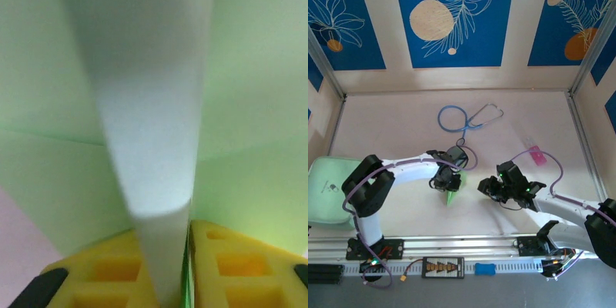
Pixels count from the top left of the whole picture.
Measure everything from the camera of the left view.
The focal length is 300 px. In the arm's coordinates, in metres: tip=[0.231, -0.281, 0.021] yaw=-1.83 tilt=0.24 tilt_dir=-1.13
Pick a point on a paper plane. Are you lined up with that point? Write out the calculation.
Paper plane: at (299, 92)
Spot straight below the gripper: (177, 224)
Error right in the picture ≈ 0.037 m
Error up in the picture ≈ 0.042 m
Picture right, in the arm's axes = (cos(yaw), sin(yaw)) = (cos(-1.83), sin(-1.83)) = (-0.256, -0.967)
Picture up, in the arm's axes = (-sin(yaw), cos(yaw)) = (0.967, -0.256)
Move = error right × picture right + error up × picture up = 0.037 × (-0.256, -0.967) + 0.042 × (0.967, -0.256) = (0.031, -0.047) m
New position = tip + move = (0.231, -0.281) + (0.031, -0.047) = (0.262, -0.328) m
Distance to move = √(0.031² + (-0.047)²) = 0.056 m
Lined up (within 0.02 m)? 0.056 ≥ 0.02, so no
